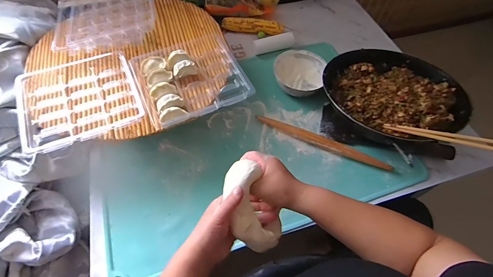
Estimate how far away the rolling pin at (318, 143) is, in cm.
64.1
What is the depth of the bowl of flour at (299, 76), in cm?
73.4
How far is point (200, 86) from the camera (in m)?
0.569
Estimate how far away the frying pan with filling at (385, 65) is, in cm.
64.9
